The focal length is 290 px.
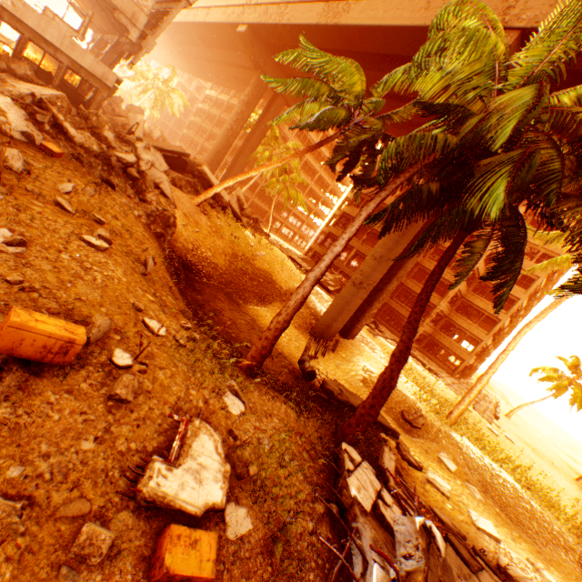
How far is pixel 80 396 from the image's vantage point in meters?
3.35

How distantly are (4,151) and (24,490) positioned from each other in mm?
5698

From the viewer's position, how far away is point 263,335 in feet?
23.8

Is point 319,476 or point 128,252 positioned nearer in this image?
point 319,476

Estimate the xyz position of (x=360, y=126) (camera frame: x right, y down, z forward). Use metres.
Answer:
(2.93, -6.92, 12.27)

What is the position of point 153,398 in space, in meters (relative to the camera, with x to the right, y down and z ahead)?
(-1.87, 1.46, 3.95)

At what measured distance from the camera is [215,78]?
161 feet

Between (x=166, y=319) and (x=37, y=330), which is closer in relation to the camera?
(x=37, y=330)

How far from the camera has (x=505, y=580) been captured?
25.5 ft

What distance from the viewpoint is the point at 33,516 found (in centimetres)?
236

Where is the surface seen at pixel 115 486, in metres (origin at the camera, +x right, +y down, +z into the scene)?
(-1.74, 1.95, 2.89)

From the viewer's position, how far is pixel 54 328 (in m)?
3.25

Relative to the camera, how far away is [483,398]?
114ft

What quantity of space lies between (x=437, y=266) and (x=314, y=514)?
24.1 feet

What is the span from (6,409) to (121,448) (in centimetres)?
112

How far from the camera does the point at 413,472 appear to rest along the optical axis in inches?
438

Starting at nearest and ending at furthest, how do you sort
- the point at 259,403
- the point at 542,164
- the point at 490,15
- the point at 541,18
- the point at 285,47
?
the point at 259,403 < the point at 542,164 < the point at 490,15 < the point at 541,18 < the point at 285,47

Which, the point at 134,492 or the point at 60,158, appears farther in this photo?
the point at 60,158

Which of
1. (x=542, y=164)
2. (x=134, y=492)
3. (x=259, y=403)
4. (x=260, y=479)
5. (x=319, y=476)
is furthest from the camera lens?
(x=542, y=164)

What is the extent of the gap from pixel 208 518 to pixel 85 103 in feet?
64.8

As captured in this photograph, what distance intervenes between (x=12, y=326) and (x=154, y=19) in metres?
21.5

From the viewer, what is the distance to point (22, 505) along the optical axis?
2350mm

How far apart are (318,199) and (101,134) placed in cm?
5410
